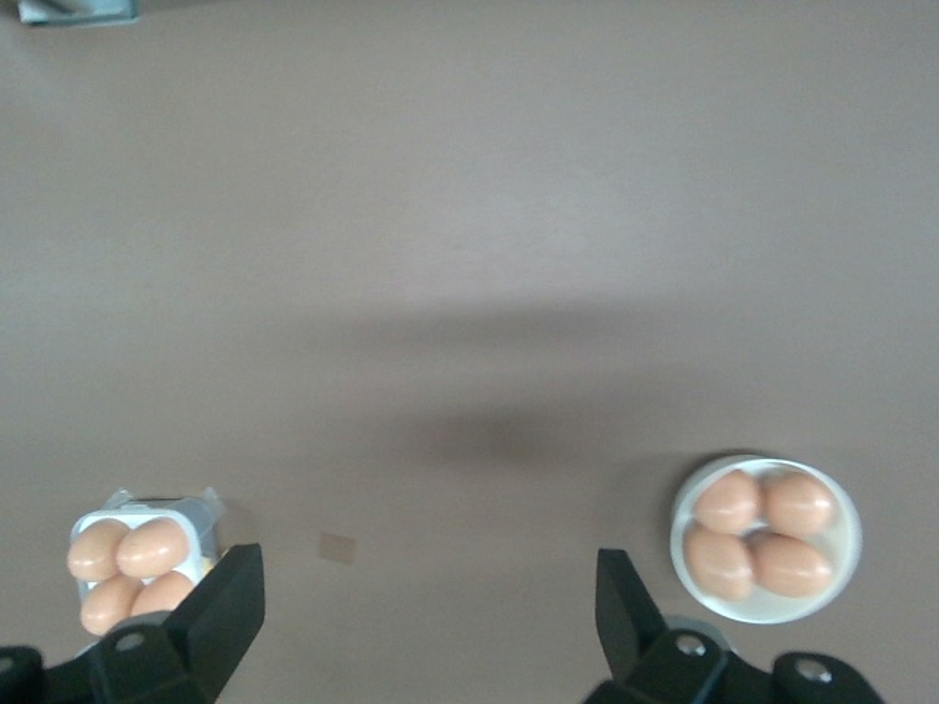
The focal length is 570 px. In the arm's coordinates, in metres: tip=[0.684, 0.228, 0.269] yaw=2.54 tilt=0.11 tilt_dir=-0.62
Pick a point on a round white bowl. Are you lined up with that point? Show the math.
Round white bowl: pixel (680, 528)
Where the gripper would land: (493, 392)
Offset right in the image: about 0.133 m
Offset up in the image: about -0.092 m
Image right, in the arm's axes = (cos(yaw), sin(yaw)) = (cos(2.54), sin(2.54)) = (-0.824, 0.566)
Image up, in the arm's axes = (-sin(yaw), cos(yaw)) = (-0.566, -0.824)
Move = offset right * image right + offset up * image up = 0.133 * (-0.824, 0.566) + (-0.092) * (-0.566, -0.824) = (-0.058, 0.151) m
Target = tip + move = (0.684, 0.228) + (-0.058, 0.151) = (0.626, 0.379) m
Length of the move = sqrt((-0.058)^2 + 0.151^2) = 0.162 m
Lined up (within 0.02 m)? 0.162 >= 0.02, so no
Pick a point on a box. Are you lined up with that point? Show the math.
Box: pixel (179, 506)
Where the gripper would land: (493, 392)
Offset right in the image: about -0.251 m
Offset up in the image: about -0.091 m
Image right, in the arm's axes = (cos(yaw), sin(yaw)) = (cos(2.54), sin(2.54)) = (-0.824, 0.566)
Image up, in the arm's axes = (-sin(yaw), cos(yaw)) = (-0.566, -0.824)
Move = offset right * image right + offset up * image up = -0.251 * (-0.824, 0.566) + (-0.091) * (-0.566, -0.824) = (0.258, -0.067) m
Target = tip + move = (0.684, 0.228) + (0.258, -0.067) = (0.942, 0.161) m
Length of the move = sqrt(0.258^2 + (-0.067)^2) = 0.267 m
Lined up (within 0.02 m)? 0.267 >= 0.02, so no
